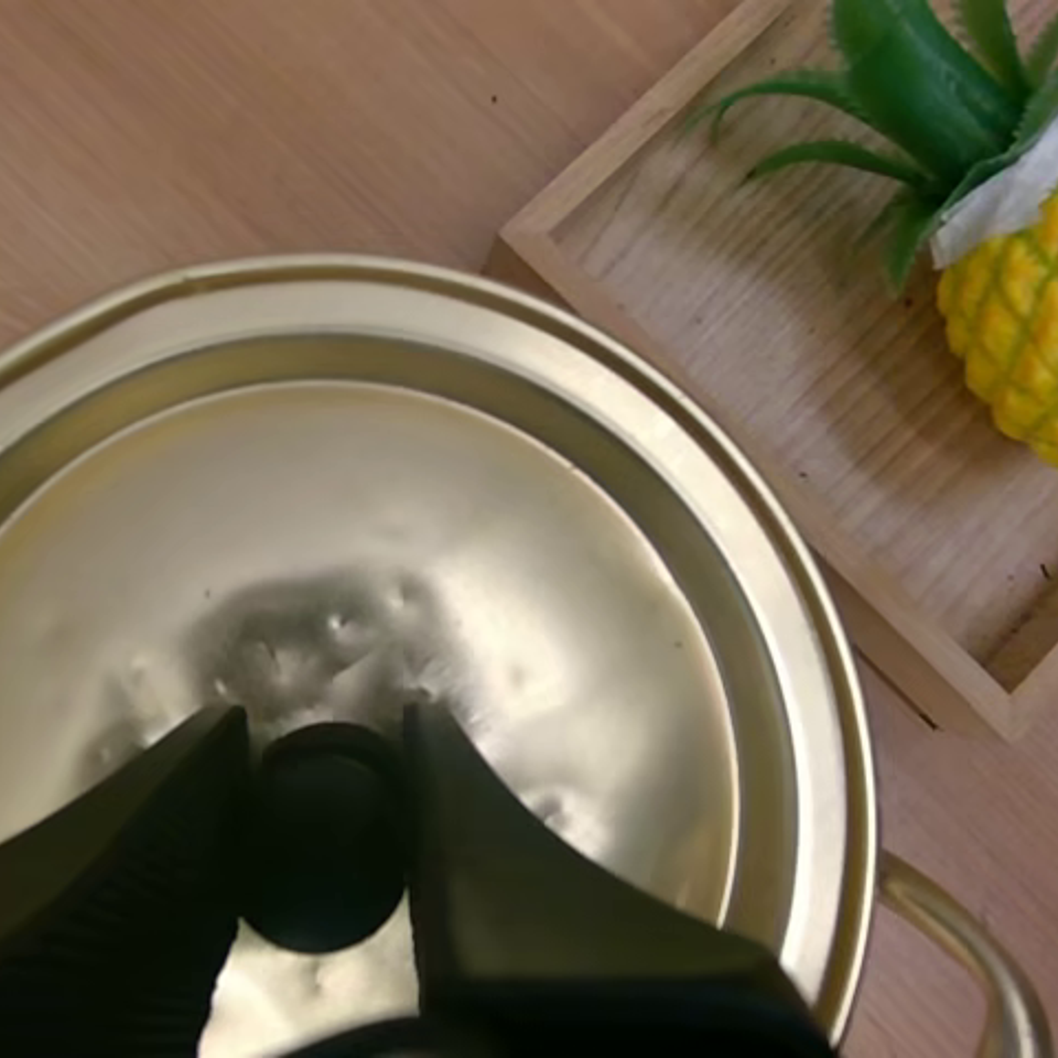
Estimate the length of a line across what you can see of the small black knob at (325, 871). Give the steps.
Real size: about 3.1 cm
Edge pixels: (325, 724), (325, 953)
Size in the image = 953 - 724 = 229 px
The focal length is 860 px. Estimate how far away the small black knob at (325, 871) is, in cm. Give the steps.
Depth = focal length * real size / size in the image = 860 * 3.1 / 229 = 11.6 cm
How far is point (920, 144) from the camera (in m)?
0.170
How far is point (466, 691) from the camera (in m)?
0.144
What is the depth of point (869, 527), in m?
0.206
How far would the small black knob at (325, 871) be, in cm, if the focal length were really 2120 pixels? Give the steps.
Depth = focal length * real size / size in the image = 2120 * 3.1 / 229 = 28.7 cm
